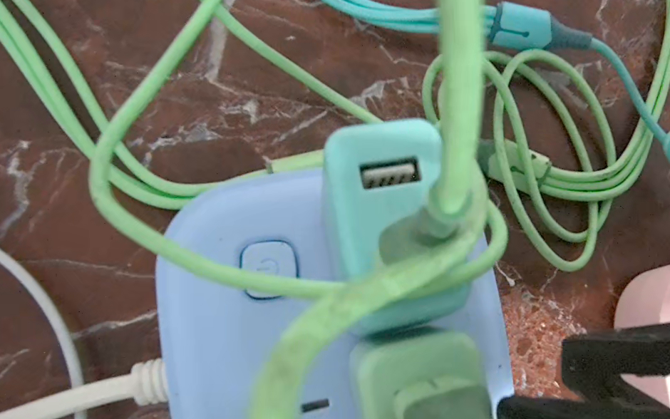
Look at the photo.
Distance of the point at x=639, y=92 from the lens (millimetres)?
~186 mm

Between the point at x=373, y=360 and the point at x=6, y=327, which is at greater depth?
the point at x=6, y=327

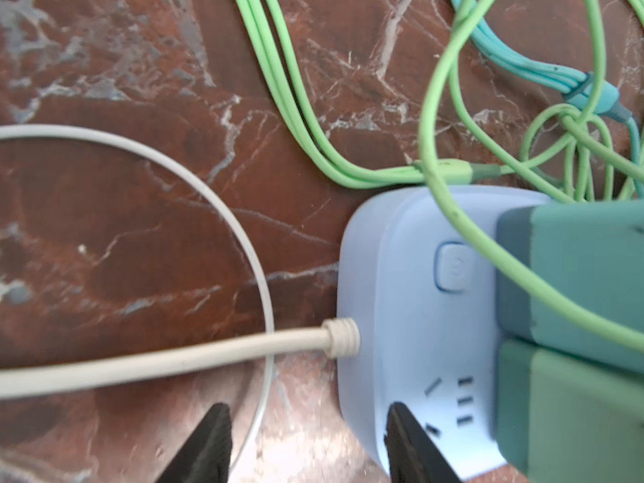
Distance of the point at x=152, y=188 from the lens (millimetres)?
~101 mm

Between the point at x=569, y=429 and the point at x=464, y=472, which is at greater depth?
the point at x=464, y=472

